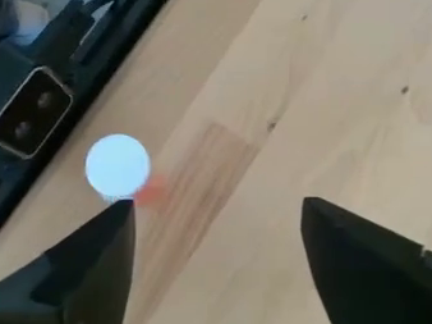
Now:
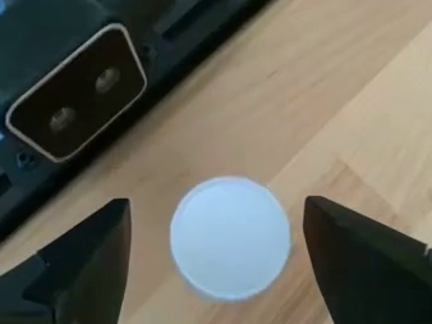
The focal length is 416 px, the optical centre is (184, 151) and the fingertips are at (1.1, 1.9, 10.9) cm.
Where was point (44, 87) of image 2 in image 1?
[7, 110]
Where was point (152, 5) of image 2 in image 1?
[64, 49]
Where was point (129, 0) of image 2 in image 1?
[46, 51]
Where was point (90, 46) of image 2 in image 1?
[28, 82]
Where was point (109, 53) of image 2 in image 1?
[40, 84]
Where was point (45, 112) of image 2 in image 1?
[11, 126]
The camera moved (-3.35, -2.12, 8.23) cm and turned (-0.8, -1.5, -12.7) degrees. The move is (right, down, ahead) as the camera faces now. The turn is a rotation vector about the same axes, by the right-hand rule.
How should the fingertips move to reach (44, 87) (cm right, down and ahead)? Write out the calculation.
Same point in image 1: (7, 110)
Lens distortion: small
Without the rotation = (7, 110) rotated by (0.8, 1.5, 12.7) degrees = (33, 68)
Parallax in y = 68 - 87 = -19 px
Pixels from centre = 68 - 151 = -83 px
Depth = (focal length * move down - pixels from centre * move ahead) / parallax = (416 * (-2.12) - (-83) * 8.23) / (-19) = (-881.92 - (-683.09)) / (-19) = -198.83 / (-19) = 10.5 cm
Right of the camera = (x - centre x) * depth / focal length = (44 - 184) * 10.5 / 416 = -3.5 cm
Down from the camera = (y - centre y) * depth / focal length = (87 - 151) * 10.5 / 416 = -1.6 cm
From the fingertips = (right, down, depth) - fingertips = (-3.5, -1.6, 10.5) - (1.1, 1.9, 10.9) = (-4.6, -3.5, -0.4) cm
Between the fingers? no
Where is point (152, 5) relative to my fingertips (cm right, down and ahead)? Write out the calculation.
Same point in image 1: (64, 49)
Lens distortion: small
Without the rotation = (64, 49) rotated by (0.8, 1.5, 12.7) degrees = (101, 21)
Parallax in x = 101 - 152 = -51 px
Pixels from centre = 101 - 184 = -83 px
Depth = (focal length * move right - pixels from centre * move ahead) / parallax = (416 * (-3.35) - (-83) * 8.23) / (-51) = (-1393.6 - (-683.09)) / (-51) = -710.51 / (-51) = 13.9 cm
Right of the camera = (x - centre x) * depth / focal length = (152 - 184) * 13.9 / 416 = -1.1 cm
Down from the camera = (y - centre y) * depth / focal length = (5 - 151) * 13.9 / 416 = -4.9 cm
From the fingertips = (right, down, depth) - fingertips = (-1.1, -4.9, 13.9) - (1.1, 1.9, 10.9) = (-2.2, -6.8, 3.0) cm
Between the fingers? no
